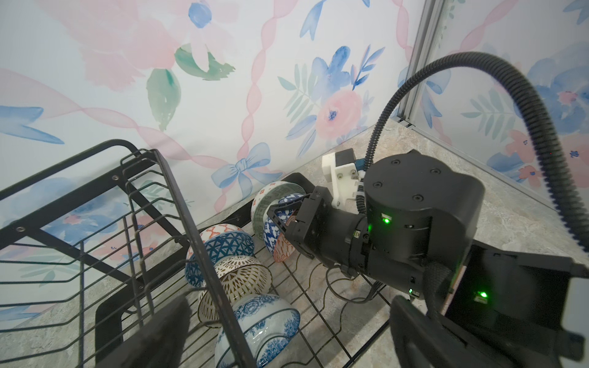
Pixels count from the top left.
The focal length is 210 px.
> Lateral shift needed to align the end effector with the blue-white floral bowl near (258, 321)? Roughly is fine. Answer in a sentence.
The lateral shift required before the jaws line up with the blue-white floral bowl near (258, 321) is 3 centimetres to the left.
> Lateral shift needed to align the end effector with the green-white bowl near (260, 210)? Roughly is fine. Answer in a sentence.
The lateral shift required before the jaws line up with the green-white bowl near (260, 210) is 5 centimetres to the left.
> What forward advance puts the fingertips level with the blue-white floral bowl near (258, 321)? Roughly is fine. Answer in a sentence.
Along where the gripper points, the separation between its tips and the blue-white floral bowl near (258, 321) is 9 centimetres.
> What's the along-axis gap between the gripper tips and the green-white bowl near (260, 210)? Roughly is fine. Answer in a sentence.
Only counting the approach direction, the green-white bowl near (260, 210) is forward of the fingertip plane by 24 centimetres.
> In the wrist camera, up or down from the end effector centerline, how far is the blue-white floral bowl near (258, 321)? Roughly is fine. Answer in a sentence.
In the wrist camera image, the vertical offset of the blue-white floral bowl near (258, 321) from the gripper's pointing line is 14 centimetres down.
